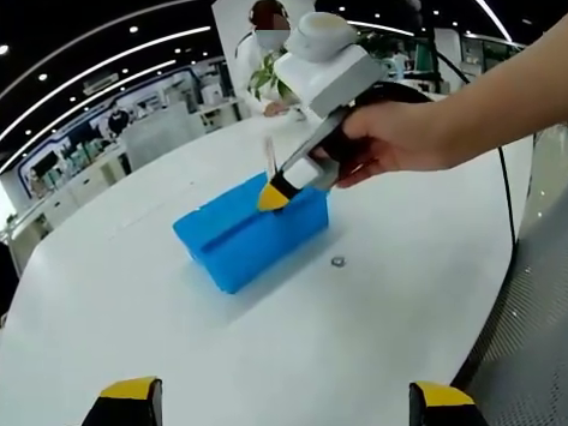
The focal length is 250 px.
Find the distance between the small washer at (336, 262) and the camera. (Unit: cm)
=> 26.3 cm
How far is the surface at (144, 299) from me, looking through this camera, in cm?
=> 27.9 cm
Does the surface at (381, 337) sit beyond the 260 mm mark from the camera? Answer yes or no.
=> No
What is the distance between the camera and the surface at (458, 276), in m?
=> 0.207 m
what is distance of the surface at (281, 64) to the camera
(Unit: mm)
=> 175 mm
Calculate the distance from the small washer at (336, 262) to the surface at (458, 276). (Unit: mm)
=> 133 mm
